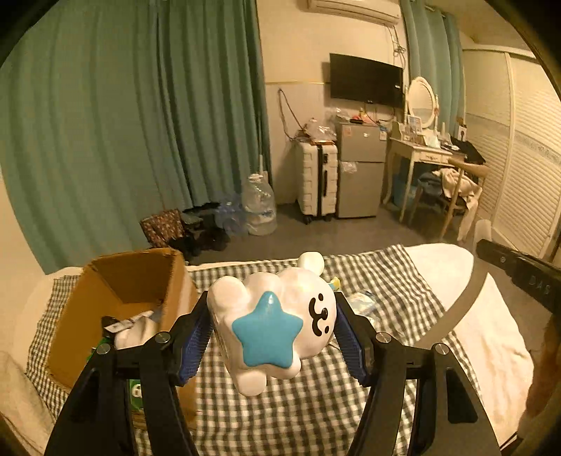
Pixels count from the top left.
What is the direct line distance between the spot at x=382, y=205 and the spot at x=420, y=229 in m? Round it. Just the number.
0.5

Need depth of the spot at x=382, y=205 from the camera. I need it in m. Round it. Just the number.
1.9

What distance is the spot at x=312, y=143 from the camera at in m? Round it. Just the number.
1.4

